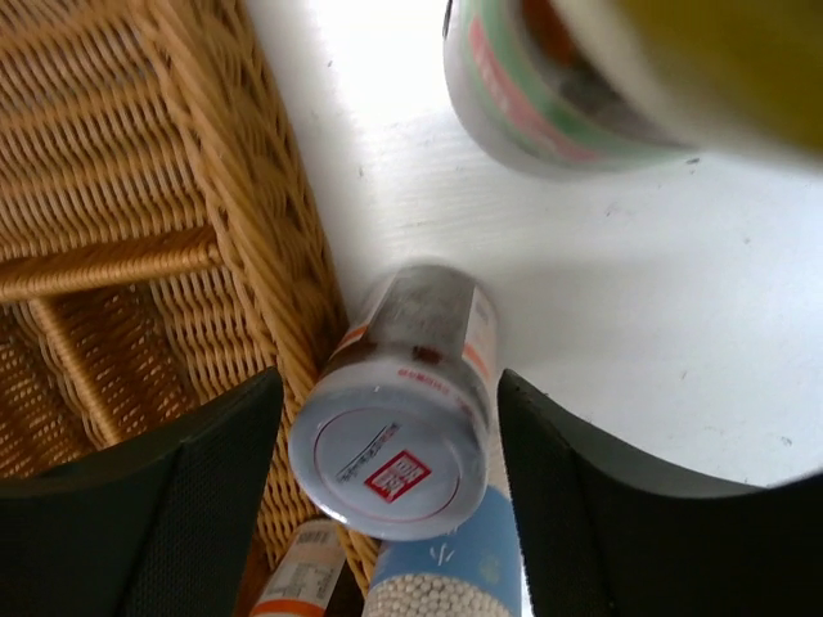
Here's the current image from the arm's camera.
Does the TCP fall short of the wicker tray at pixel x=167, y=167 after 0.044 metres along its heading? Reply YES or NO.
YES
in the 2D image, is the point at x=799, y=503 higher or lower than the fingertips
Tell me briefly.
In the 2D image, the point at x=799, y=503 appears lower than the fingertips.
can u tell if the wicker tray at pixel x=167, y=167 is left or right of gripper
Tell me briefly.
Left.
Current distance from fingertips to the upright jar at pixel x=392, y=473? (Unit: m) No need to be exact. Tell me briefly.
About 0.03 metres straight-line.
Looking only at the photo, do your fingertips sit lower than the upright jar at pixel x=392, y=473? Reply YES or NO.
NO.
